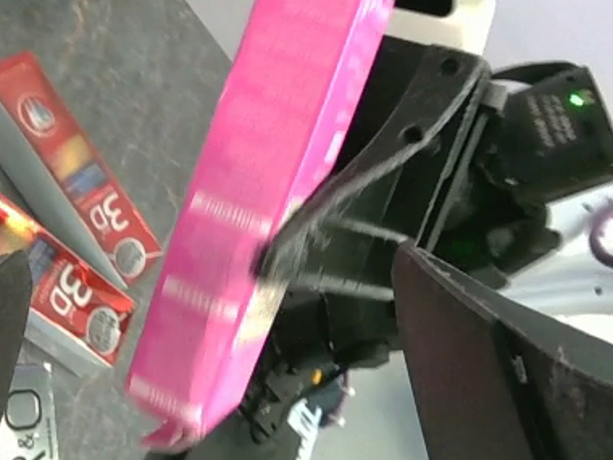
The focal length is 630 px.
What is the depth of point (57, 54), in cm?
57.5
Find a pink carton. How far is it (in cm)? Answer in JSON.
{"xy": [321, 12], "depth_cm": 19.1}
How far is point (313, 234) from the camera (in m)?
0.211
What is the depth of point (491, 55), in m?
0.714
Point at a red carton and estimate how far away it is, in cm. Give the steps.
Location: (8, 100)
Endpoints: (24, 196), (94, 150)
Span in pixels = √((94 − 24)² + (196 − 150)²) = 84 px
Actual span ≈ 6.5 cm
Distance from the camera = focal length × actual span ÷ span in pixels = 630 × 6.5 ÷ 84 = 48.8 cm
